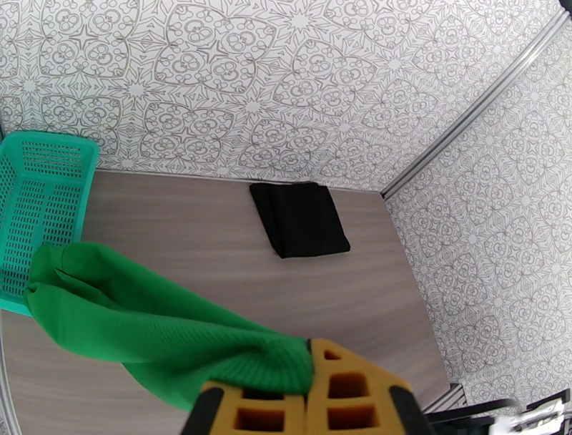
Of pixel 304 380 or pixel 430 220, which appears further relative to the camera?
pixel 430 220

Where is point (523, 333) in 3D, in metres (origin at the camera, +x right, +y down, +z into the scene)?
(0.678, 0.360, 0.625)

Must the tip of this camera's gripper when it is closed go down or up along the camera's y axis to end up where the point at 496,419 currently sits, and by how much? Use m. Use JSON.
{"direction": "down", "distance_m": 0.237}

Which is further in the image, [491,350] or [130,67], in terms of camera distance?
[491,350]

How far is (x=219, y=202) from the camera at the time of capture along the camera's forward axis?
711mm

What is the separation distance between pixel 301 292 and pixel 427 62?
2.047ft

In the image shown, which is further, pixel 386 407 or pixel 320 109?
pixel 320 109

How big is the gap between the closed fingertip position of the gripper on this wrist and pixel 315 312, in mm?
612

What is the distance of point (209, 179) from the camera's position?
0.734 meters

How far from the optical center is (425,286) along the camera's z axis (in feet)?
3.124

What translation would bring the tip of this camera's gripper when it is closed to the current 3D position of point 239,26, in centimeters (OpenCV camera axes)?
(-9.7, -36.1, 33.5)

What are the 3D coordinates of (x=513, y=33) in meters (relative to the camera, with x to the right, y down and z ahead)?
(0.596, -0.488, 0.520)

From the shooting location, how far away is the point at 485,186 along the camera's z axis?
0.772 m

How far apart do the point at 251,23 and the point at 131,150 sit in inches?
14.42

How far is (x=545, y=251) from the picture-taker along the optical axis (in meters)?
0.597

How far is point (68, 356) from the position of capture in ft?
1.148

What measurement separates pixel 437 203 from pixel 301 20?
0.730 meters

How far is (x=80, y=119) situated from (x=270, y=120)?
417 millimetres

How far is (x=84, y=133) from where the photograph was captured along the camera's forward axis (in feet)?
1.575

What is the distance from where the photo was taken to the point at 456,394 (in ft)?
2.377

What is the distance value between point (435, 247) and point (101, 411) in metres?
1.027

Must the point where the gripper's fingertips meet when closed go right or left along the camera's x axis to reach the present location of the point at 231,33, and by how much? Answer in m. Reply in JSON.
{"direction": "left", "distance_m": 0.111}

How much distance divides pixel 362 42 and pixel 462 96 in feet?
1.359

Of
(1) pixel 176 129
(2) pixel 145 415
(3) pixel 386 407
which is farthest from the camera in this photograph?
(1) pixel 176 129

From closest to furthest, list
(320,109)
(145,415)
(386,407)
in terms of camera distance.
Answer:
(386,407) → (145,415) → (320,109)

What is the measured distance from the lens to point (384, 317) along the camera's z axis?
768mm

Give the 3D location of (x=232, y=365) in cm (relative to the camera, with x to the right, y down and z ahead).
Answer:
(-1.7, 4.0, 7.0)
